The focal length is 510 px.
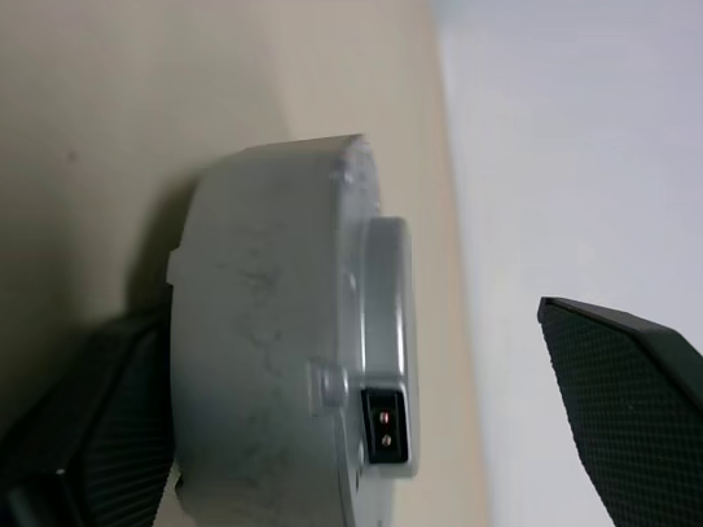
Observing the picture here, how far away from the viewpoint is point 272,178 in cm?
8.8

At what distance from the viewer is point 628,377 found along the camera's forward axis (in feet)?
0.241

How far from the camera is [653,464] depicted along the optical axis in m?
0.069

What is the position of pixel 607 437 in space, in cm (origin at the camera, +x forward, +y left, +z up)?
(8.0, -4.0, -2.7)

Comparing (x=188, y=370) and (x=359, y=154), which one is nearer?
(x=188, y=370)

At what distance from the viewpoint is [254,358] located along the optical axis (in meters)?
0.073

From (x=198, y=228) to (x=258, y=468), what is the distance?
1.56 inches

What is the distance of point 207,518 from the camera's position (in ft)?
0.274

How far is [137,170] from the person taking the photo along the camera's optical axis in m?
0.099

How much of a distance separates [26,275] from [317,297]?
0.045 metres

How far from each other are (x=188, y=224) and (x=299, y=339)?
0.096 feet

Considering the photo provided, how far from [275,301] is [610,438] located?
5.6 centimetres

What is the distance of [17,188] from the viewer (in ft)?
0.247

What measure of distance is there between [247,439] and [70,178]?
5.4cm

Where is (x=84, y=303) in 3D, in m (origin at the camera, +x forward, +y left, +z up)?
(0.085, 0.046, -0.007)

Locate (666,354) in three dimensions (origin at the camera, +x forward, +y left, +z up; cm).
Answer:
(7.0, -4.3, -1.3)

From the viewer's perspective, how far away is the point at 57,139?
82 millimetres

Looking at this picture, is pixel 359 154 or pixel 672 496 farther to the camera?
pixel 359 154

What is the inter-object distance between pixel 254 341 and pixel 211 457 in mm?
20

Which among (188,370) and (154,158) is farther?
(154,158)

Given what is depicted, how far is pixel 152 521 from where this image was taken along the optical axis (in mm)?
75
